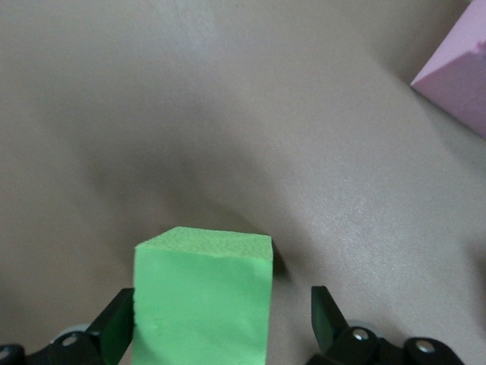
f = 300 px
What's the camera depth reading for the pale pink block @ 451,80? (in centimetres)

14.6 cm

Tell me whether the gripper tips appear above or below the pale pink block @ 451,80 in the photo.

below

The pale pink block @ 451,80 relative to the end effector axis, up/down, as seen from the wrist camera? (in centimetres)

11.3 cm up

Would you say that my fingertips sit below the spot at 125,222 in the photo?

yes

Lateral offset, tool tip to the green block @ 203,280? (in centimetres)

0.7 cm left

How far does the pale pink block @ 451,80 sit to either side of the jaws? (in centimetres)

11.5 cm right

